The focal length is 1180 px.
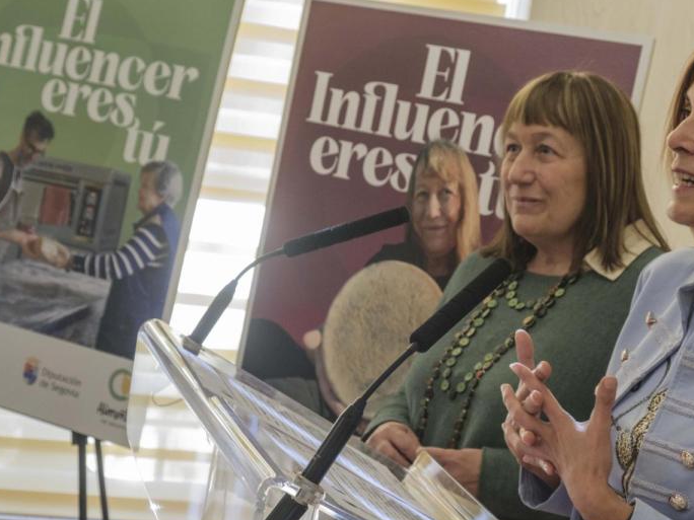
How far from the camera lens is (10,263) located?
3.13 meters

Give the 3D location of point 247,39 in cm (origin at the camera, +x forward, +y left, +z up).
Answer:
(381, 32, 71)

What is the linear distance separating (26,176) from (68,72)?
30 cm

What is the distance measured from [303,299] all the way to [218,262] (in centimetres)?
78

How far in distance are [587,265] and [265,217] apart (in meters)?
1.20

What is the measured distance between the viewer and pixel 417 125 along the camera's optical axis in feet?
9.95

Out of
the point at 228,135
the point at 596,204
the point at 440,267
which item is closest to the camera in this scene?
the point at 596,204

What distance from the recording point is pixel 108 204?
311 centimetres

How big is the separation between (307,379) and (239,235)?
88cm

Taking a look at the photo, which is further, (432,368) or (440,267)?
(440,267)

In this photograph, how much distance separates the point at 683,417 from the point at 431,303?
1.54 m

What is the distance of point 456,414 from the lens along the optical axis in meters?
2.06

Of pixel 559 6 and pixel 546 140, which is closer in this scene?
pixel 546 140

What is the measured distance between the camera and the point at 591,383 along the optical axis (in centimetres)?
197

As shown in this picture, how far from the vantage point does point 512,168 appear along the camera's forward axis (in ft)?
6.91

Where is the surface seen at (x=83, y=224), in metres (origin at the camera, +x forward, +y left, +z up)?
(3.11, 0.69, 0.09)

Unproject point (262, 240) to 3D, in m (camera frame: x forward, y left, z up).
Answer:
(3.06, 0.22, 0.05)

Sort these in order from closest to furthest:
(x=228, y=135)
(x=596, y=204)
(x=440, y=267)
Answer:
1. (x=596, y=204)
2. (x=440, y=267)
3. (x=228, y=135)

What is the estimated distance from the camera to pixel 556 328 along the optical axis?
202 cm

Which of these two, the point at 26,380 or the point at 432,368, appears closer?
the point at 432,368

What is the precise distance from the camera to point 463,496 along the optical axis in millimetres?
1353

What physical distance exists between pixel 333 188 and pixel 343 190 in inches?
1.1

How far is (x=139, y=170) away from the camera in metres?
3.10
